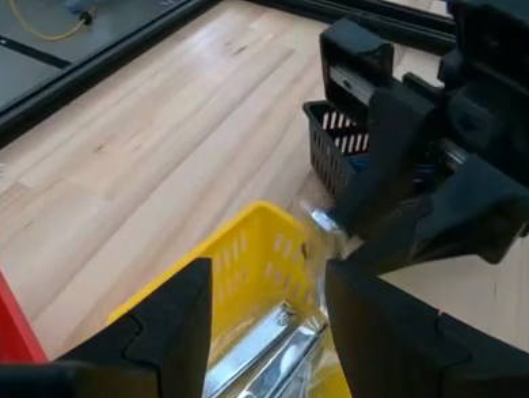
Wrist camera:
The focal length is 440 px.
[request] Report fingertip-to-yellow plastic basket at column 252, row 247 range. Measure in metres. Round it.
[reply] 0.14 meters, roughly.
